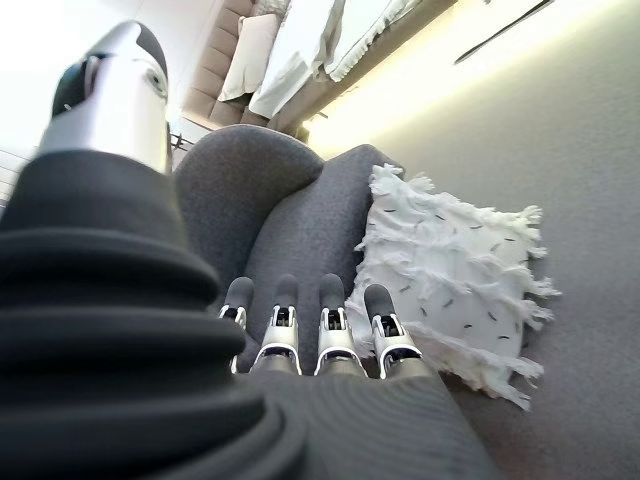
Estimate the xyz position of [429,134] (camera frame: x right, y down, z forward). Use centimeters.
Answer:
(49.1, -32.4, 114.8)

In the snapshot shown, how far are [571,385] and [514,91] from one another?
0.76 meters

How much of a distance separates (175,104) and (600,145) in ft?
7.58

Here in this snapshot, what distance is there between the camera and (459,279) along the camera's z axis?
0.57m

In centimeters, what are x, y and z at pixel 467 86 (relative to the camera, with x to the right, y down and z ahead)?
(58.5, -46.4, 107.2)

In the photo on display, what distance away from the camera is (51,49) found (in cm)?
189.0

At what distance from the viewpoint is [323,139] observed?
194.6 centimetres

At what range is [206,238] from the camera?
45.02 inches

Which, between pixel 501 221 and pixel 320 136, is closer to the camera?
pixel 501 221

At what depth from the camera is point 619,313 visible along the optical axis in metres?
0.55

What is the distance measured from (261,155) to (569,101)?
790mm

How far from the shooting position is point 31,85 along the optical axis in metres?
1.83

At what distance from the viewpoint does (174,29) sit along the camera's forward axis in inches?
90.21

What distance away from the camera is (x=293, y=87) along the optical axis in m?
1.95

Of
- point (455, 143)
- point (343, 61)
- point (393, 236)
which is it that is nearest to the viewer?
point (393, 236)

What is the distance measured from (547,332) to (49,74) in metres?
2.56

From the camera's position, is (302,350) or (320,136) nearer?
(302,350)

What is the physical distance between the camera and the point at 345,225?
2.354 feet

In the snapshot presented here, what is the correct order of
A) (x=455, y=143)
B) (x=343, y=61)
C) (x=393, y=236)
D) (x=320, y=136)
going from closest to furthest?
1. (x=393, y=236)
2. (x=455, y=143)
3. (x=343, y=61)
4. (x=320, y=136)

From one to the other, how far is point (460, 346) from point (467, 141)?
67.8 cm

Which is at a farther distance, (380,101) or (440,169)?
(380,101)

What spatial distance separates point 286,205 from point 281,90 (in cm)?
127.4

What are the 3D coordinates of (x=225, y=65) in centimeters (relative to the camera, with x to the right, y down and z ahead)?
(-54.0, -122.3, 244.9)
